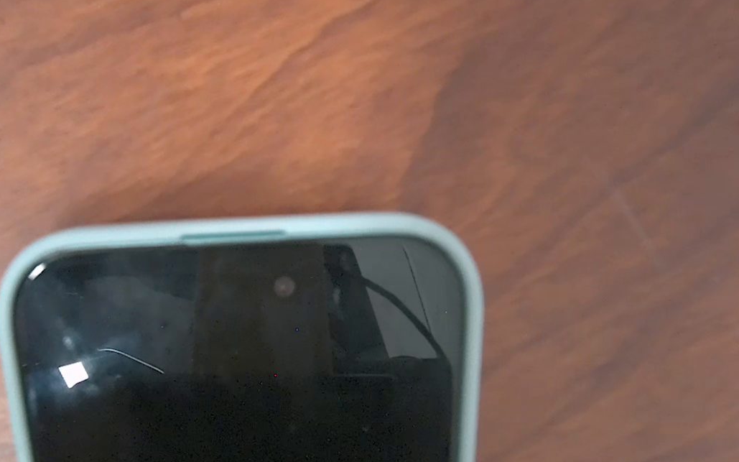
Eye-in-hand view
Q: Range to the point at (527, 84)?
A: 9.8 cm
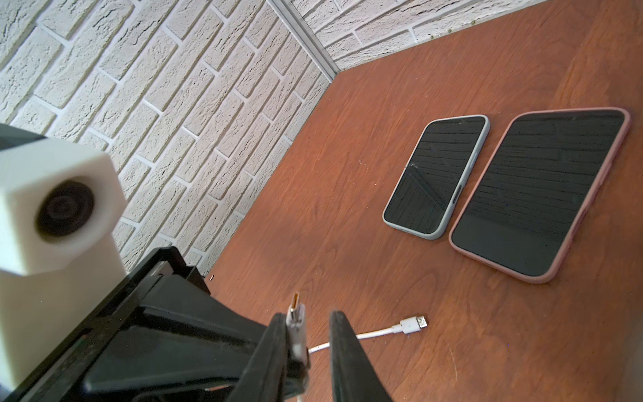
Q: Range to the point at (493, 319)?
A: 17.9 cm
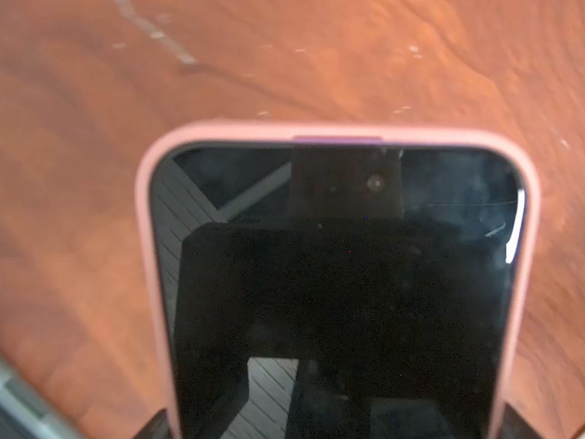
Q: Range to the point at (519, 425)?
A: 7.7 cm
